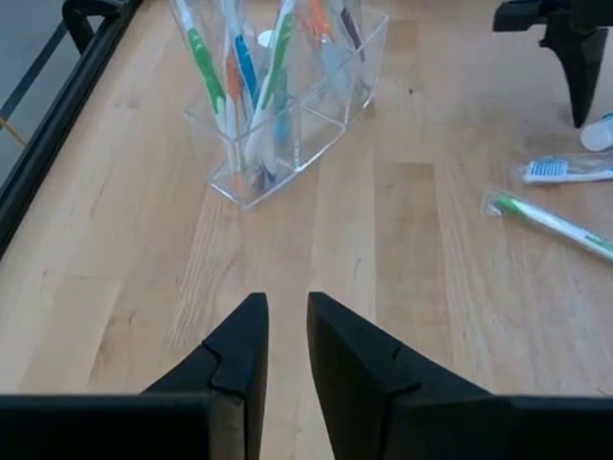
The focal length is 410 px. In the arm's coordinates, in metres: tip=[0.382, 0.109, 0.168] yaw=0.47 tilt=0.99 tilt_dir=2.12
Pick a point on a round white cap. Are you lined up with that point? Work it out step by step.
Round white cap: at (607, 133)
Going straight down, the gripper lands at: (297, 435)
Gap right in the picture ≈ 0.256 m
Gap up in the picture ≈ 0.203 m
Picture right, in the arm's axes = (cos(yaw), sin(yaw)) = (cos(0.47), sin(0.47)) = (0.892, 0.453)
Picture up, in the arm's axes = (-sin(yaw), cos(yaw)) = (-0.453, 0.892)
Move = gap right × picture right + gap up × picture up = 0.256 × (0.892, 0.453) + 0.203 × (-0.453, 0.892) = (0.136, 0.297) m
New position = tip + move = (0.382, 0.109) + (0.136, 0.297) = (0.518, 0.406) m
Distance to move = √(0.136² + 0.297²) = 0.327 m
Lined up (within 0.02 m)? 0.327 ≥ 0.02, so no
